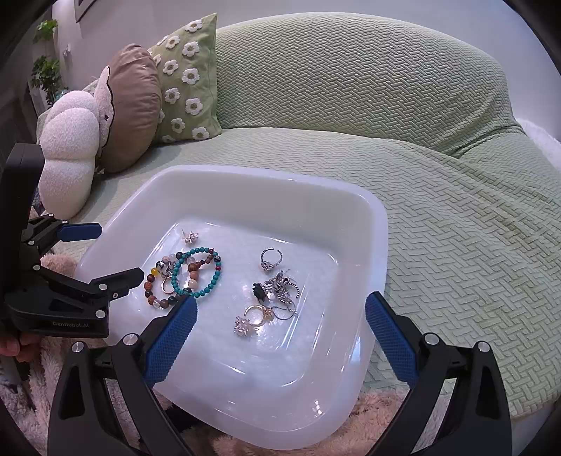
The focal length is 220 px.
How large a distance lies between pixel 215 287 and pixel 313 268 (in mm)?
105

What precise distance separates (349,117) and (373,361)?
1.578ft

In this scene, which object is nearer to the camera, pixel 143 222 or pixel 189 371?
pixel 189 371

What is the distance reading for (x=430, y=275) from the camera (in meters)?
0.186

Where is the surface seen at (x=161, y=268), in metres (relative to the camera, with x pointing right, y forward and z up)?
(-0.141, 0.231, -0.044)

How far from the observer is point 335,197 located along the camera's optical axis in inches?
7.57

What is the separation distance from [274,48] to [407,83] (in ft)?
1.086

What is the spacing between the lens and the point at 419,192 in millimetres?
271

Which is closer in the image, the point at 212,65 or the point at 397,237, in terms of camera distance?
the point at 397,237

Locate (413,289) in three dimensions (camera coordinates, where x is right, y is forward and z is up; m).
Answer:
(0.134, 0.181, -0.057)

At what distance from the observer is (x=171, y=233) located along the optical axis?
27.5cm

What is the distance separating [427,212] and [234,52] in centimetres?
59.4

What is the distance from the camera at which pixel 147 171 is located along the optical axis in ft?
1.405

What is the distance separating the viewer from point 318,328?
0.179 metres

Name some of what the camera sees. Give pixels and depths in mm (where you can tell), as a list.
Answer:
- green daisy cushion (186, 77): 404 mm
- multicolour bead bracelet (151, 291)
- turquoise bead bracelet (213, 281)
- small silver flower stud (189, 237): 259 mm
- white plastic tub (372, 225): 161 mm

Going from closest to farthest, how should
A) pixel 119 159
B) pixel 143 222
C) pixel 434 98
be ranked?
pixel 143 222 < pixel 434 98 < pixel 119 159

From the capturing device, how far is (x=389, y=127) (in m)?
0.408

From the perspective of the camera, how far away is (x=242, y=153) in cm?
41.4
